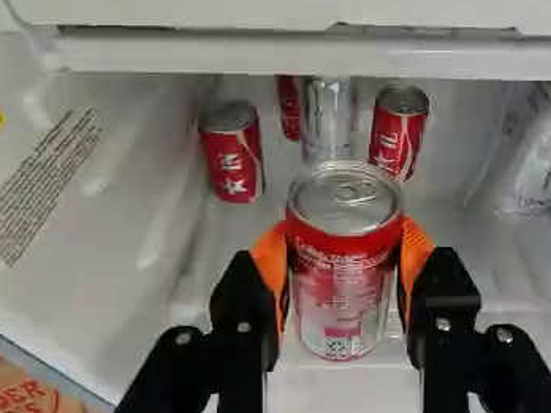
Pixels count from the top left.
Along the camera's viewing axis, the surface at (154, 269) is 326 mm out.
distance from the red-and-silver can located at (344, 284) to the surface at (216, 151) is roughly 233 mm
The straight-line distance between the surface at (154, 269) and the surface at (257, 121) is 161 mm.
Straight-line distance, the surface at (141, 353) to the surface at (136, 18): 251 mm.
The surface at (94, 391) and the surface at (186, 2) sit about 243 mm from each other.
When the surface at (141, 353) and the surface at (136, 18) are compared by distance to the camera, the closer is the surface at (136, 18).
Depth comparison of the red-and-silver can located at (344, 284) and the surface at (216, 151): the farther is the surface at (216, 151).
